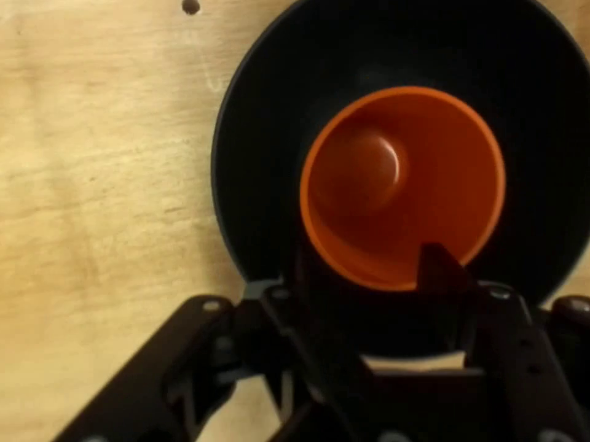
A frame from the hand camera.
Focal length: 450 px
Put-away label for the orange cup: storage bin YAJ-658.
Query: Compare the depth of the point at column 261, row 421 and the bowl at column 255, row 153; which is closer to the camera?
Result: the bowl at column 255, row 153
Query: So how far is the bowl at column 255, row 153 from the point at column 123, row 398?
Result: roughly 15.5 cm
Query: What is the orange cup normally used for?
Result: It is normally used for holding a drink.
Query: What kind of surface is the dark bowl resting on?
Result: It is resting on a light-coloured wooden surface.
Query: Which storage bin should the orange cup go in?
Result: The orange cup should go in storage bin YAJ-658.
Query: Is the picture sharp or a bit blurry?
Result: The picture is a bit blurry, with soft detail throughout.
